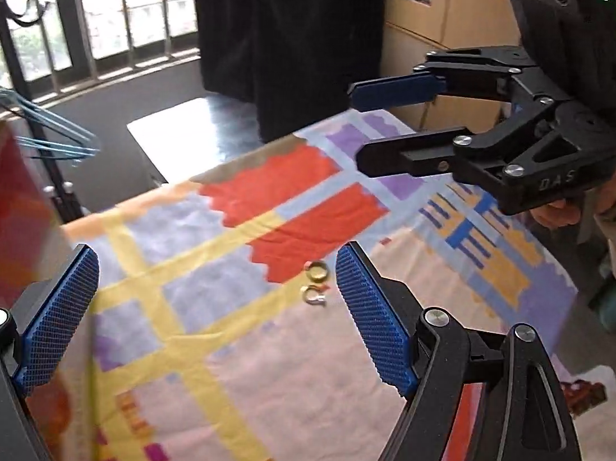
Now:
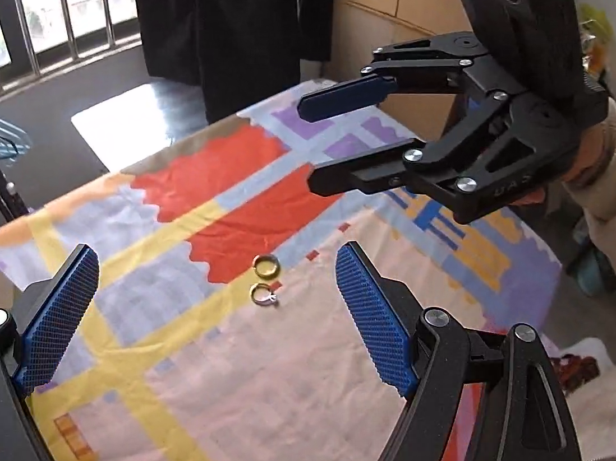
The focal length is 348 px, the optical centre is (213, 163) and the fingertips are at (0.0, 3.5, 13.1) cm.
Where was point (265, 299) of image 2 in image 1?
[314, 298]
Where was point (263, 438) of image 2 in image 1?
[304, 420]
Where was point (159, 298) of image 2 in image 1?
[222, 292]
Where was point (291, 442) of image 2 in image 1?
[327, 425]
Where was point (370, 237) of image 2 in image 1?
[407, 252]
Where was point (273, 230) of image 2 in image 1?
[325, 240]
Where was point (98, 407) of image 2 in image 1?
[160, 386]
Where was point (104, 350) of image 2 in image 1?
[169, 336]
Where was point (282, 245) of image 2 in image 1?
[332, 253]
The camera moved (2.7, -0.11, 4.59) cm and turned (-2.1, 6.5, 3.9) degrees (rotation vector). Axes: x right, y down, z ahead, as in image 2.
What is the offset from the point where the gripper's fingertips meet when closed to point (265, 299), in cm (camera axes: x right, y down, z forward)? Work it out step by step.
In image 1: (314, 298)
Lens distortion: too large to triangulate
Estimated depth ≈ 28.5 cm
Right of the camera ≈ 4.5 cm
Down from the camera ≈ 11.9 cm
From the fingertips = (right, down, depth) − fingertips = (4.5, 11.9, 28.5) − (0.0, 3.5, 13.1) = (4.5, 8.4, 15.4) cm
Would closing now pinch that exact spot? no
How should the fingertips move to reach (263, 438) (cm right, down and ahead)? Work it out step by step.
In image 1: (304, 420)
Lens distortion: too large to triangulate
Estimated depth ≈ 19.8 cm
Right of the camera ≈ 3.8 cm
Down from the camera ≈ 20.8 cm
From the fingertips = (right, down, depth) − fingertips = (3.8, 20.8, 19.8) − (0.0, 3.5, 13.1) = (3.8, 17.3, 6.7) cm
Would closing now pinch that exact spot? no
